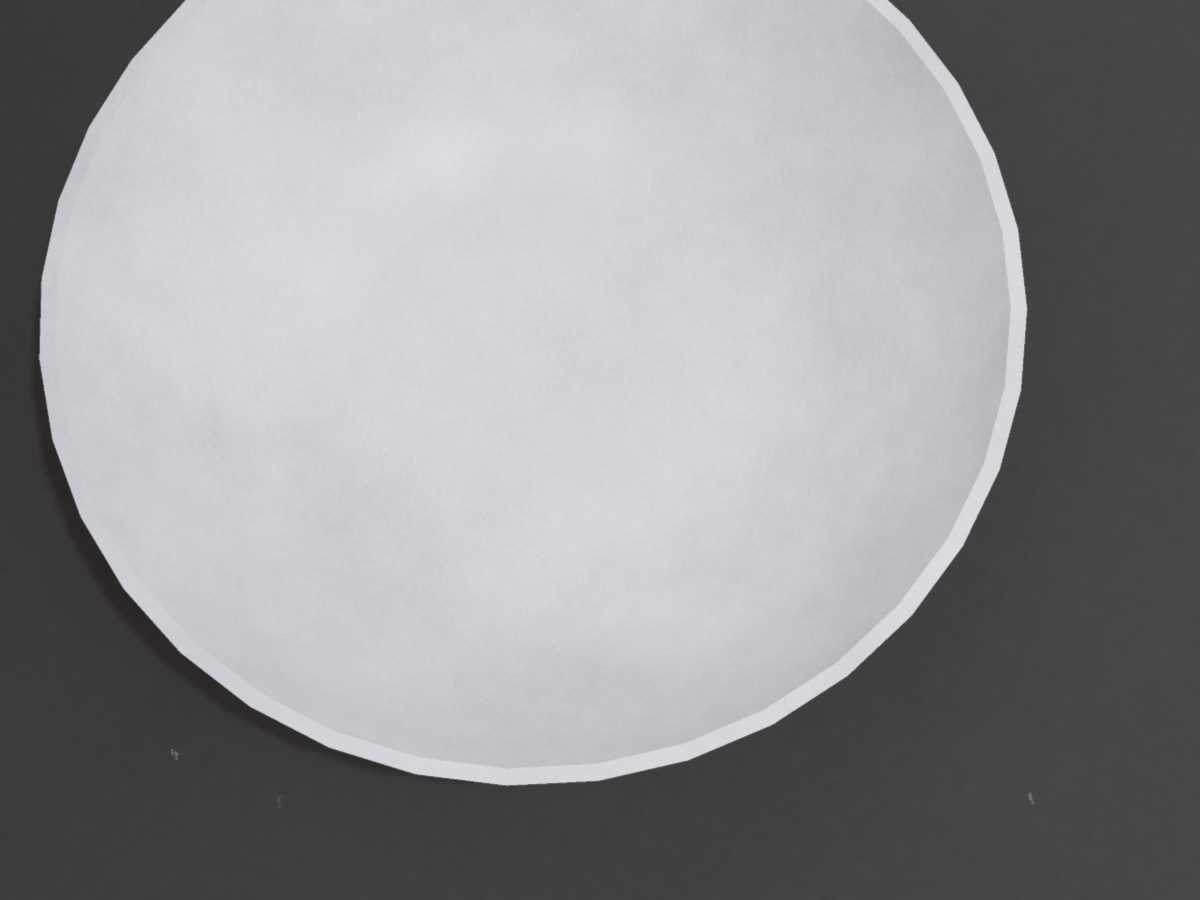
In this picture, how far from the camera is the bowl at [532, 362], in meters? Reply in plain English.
The bowl at [532, 362] lies at roughly 0.47 m from the camera.
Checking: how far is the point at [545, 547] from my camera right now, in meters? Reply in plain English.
The camera sees the point at [545, 547] at a depth of 0.46 m.
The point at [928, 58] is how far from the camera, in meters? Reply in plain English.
In this image, the depth of the point at [928, 58] is roughly 0.45 m.
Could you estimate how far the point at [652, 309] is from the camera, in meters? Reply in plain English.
Along the camera's viewing axis, the point at [652, 309] is 0.47 m out.
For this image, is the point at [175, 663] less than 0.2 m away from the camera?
No.
